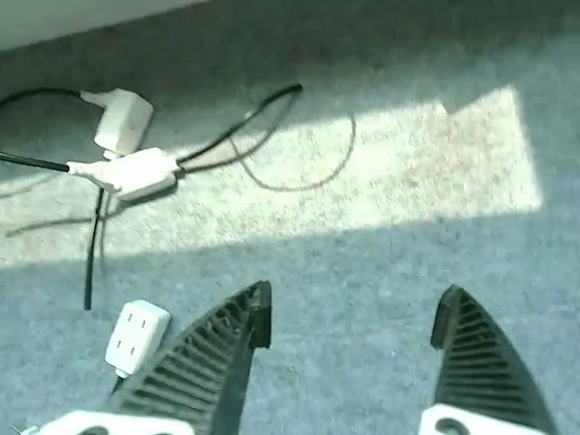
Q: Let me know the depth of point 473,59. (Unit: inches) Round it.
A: approx. 12 in
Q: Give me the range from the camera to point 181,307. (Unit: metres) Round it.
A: approx. 0.31 m
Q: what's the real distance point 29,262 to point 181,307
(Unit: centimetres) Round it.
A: approx. 14 cm
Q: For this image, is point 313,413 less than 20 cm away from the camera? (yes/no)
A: no
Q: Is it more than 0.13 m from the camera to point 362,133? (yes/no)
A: yes
